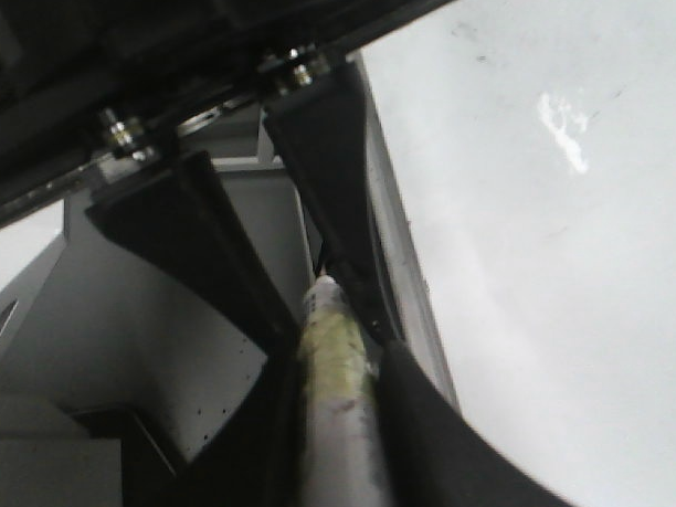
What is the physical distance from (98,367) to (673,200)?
105.9cm

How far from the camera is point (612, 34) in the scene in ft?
0.898

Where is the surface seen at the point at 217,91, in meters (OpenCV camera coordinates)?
(-0.025, -0.033, 0.111)

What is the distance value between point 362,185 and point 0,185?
0.073 metres

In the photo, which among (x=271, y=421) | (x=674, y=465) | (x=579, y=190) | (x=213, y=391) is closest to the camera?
(x=271, y=421)

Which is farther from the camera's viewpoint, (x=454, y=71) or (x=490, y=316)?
(x=454, y=71)

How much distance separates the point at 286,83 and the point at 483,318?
0.215 meters

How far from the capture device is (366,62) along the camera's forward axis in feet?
1.251

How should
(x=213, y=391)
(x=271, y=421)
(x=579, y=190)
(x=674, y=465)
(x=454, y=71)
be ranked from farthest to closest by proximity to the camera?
(x=213, y=391), (x=454, y=71), (x=579, y=190), (x=674, y=465), (x=271, y=421)

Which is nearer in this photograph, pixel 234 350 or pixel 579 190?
pixel 579 190

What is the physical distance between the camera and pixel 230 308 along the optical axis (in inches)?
4.54

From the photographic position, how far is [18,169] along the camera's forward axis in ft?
0.357

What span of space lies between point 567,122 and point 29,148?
25.5 cm

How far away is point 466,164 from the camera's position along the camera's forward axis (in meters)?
0.311

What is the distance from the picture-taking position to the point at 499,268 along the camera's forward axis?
28.5cm

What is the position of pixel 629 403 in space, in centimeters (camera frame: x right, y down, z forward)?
(12.5, 6.4, 23.6)

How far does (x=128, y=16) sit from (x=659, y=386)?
0.242m

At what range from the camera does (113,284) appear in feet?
3.778

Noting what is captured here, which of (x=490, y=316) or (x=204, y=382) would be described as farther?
(x=204, y=382)

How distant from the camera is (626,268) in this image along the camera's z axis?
247 mm

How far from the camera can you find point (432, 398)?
0.089 metres

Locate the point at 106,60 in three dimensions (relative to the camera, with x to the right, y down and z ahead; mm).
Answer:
(-38, -32, 89)
